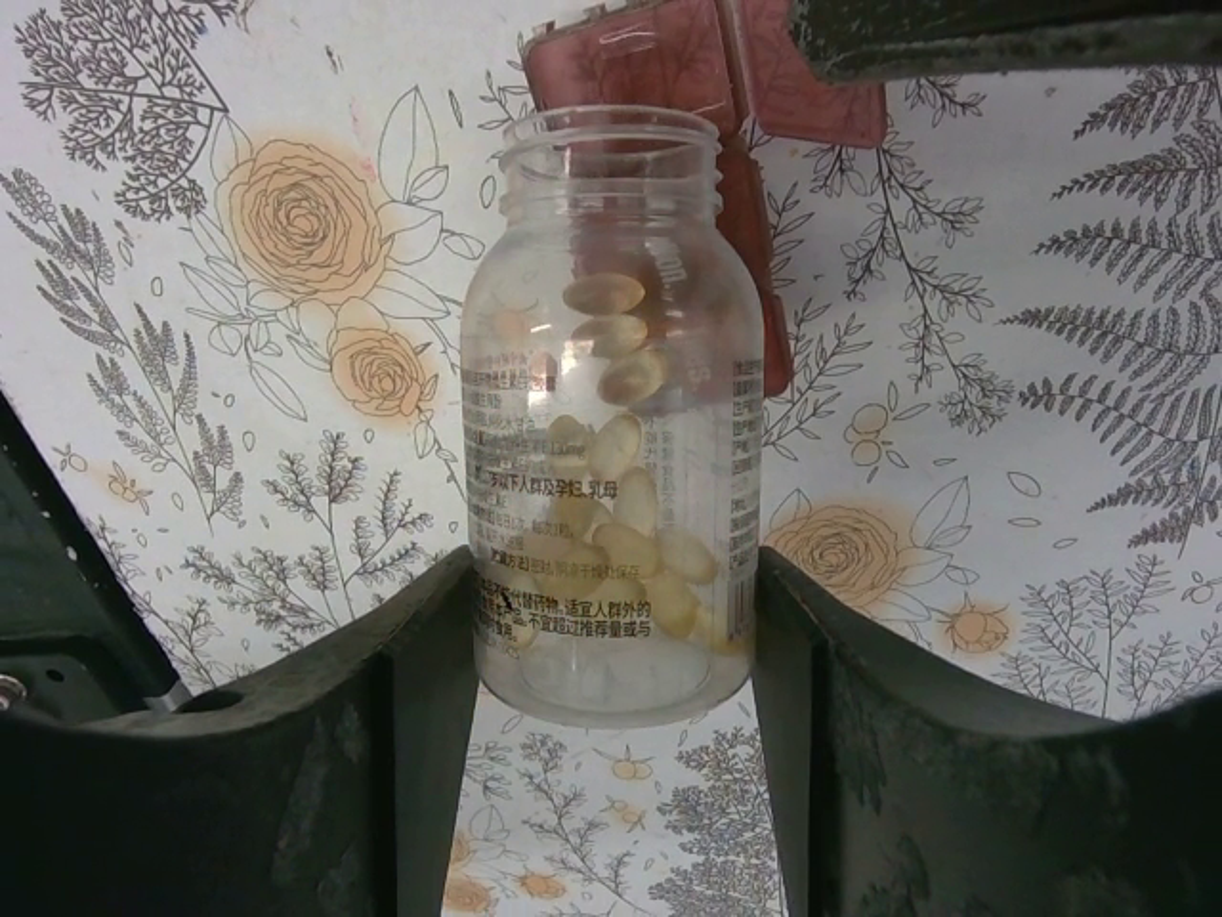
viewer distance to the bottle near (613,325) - 10.6 centimetres
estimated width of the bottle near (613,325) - 4.7 centimetres
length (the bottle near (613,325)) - 9.3 centimetres
